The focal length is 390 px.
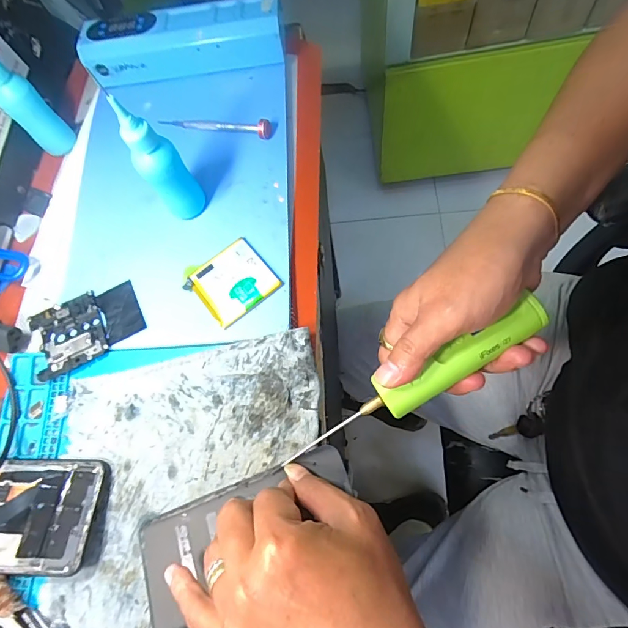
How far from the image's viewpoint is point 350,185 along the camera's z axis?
50.45 inches

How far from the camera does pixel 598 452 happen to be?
0.325 meters

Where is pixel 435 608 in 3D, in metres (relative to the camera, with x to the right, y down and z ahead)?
(0.134, 0.324, 0.439)

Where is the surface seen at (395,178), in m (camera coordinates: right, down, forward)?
(0.257, -0.431, 1.239)

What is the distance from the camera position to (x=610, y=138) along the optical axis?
0.261m

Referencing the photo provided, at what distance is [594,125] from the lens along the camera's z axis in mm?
254

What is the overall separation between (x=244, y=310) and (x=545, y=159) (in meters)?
0.236

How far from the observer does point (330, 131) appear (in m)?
1.349

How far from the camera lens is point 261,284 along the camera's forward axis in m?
0.328

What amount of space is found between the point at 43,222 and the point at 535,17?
3.236 feet

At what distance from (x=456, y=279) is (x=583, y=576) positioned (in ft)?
1.218

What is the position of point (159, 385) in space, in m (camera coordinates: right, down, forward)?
(-0.124, 0.057, 0.315)

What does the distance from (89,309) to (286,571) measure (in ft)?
0.877

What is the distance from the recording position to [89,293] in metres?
0.346

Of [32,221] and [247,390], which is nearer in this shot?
[247,390]

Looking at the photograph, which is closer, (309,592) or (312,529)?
(309,592)

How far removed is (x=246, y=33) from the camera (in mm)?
387

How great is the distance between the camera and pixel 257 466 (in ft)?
0.951

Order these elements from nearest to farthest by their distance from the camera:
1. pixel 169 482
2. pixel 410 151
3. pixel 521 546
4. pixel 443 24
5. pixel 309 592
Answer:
pixel 309 592
pixel 169 482
pixel 521 546
pixel 443 24
pixel 410 151

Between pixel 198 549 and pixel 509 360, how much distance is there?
24.7 centimetres

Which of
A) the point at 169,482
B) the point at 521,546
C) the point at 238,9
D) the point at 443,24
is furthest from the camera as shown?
the point at 443,24

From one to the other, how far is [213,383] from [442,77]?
36.12 inches

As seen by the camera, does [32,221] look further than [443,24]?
No
